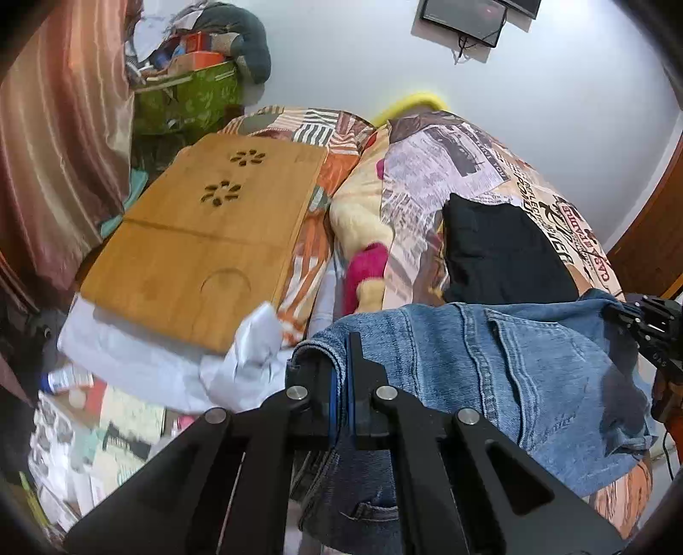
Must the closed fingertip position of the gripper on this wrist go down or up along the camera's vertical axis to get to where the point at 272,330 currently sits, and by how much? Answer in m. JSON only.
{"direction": "down", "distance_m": 0.027}

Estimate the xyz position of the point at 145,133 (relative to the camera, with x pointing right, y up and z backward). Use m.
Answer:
(-0.996, 0.726, -0.896)

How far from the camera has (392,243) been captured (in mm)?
337

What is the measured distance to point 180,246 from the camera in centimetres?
33.9

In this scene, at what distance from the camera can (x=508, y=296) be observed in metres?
0.318

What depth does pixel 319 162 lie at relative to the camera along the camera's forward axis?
53.7cm

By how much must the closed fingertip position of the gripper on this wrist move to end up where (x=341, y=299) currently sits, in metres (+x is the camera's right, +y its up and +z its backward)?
(-0.001, 0.004, -0.224)

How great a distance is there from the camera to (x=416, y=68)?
98.5 cm

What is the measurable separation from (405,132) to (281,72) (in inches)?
39.43

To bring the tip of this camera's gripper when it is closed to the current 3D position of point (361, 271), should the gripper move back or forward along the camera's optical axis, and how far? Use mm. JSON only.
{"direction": "forward", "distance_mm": 183}

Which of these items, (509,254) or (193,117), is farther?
(193,117)

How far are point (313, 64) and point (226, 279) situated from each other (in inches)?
51.92

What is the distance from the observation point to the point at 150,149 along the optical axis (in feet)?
3.339

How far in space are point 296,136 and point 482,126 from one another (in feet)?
3.820

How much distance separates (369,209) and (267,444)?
1.413 ft

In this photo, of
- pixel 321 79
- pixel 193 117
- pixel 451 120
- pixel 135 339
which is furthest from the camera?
pixel 321 79

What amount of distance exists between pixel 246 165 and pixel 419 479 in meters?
0.562

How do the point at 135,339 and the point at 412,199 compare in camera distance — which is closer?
the point at 135,339

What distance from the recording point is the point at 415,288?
0.312 meters

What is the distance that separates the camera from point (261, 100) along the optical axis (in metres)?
1.206

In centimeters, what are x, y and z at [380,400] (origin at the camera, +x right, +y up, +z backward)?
(1.2, -3.8, -7.5)

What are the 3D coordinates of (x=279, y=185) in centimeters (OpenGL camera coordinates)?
(-11.6, 17.0, -45.8)

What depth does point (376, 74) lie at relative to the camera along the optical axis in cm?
105.1

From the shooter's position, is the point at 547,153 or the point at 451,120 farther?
the point at 547,153

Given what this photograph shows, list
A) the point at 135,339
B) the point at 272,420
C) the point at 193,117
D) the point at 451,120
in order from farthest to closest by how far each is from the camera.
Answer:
the point at 193,117 → the point at 451,120 → the point at 135,339 → the point at 272,420

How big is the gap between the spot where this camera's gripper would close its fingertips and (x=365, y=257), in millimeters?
212

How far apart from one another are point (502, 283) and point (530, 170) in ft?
1.783
